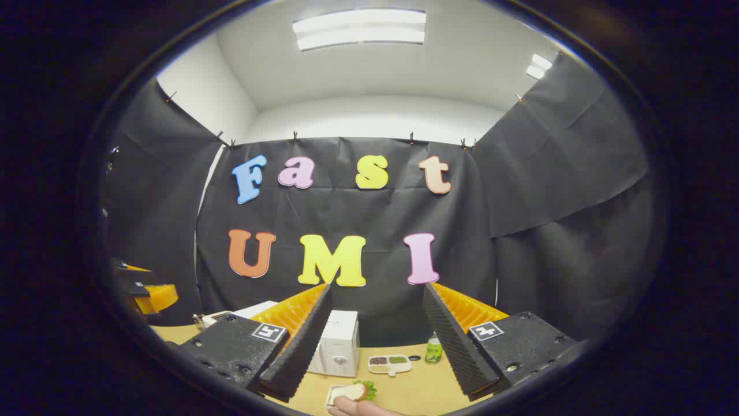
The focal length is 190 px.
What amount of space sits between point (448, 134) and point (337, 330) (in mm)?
1977

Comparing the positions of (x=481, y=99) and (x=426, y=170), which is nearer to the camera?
(x=426, y=170)

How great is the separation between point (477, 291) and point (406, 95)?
2.485m

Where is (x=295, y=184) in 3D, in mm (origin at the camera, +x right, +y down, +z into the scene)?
(-465, -187, 1029)

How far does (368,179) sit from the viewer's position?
105.9cm

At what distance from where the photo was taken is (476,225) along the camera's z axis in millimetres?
903

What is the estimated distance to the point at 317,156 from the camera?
110.4cm

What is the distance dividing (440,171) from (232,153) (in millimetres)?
1533

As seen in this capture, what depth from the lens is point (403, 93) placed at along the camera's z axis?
189.3 cm

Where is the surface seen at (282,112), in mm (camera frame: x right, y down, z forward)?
(-1180, -1477, 1864)

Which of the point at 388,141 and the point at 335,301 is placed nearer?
the point at 335,301

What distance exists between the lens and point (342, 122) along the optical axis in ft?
5.555

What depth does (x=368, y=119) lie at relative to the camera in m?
1.699

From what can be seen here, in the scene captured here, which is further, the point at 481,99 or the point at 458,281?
the point at 481,99

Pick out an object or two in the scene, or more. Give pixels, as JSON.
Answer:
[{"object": "small white plate", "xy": [332, 396]}, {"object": "microwave oven", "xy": [338, 349]}]

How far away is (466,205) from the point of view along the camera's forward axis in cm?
96.0

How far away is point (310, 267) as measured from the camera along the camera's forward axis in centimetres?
88.2

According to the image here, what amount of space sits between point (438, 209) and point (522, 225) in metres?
0.476
